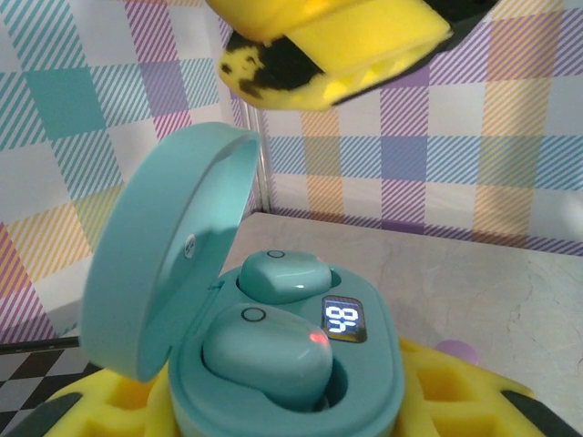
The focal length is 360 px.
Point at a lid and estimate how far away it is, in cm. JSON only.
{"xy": [175, 218], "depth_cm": 5.5}
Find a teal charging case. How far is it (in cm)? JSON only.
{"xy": [157, 214], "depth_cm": 5.4}
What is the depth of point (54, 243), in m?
0.501
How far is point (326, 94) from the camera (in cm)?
9.8
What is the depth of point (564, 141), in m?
0.554
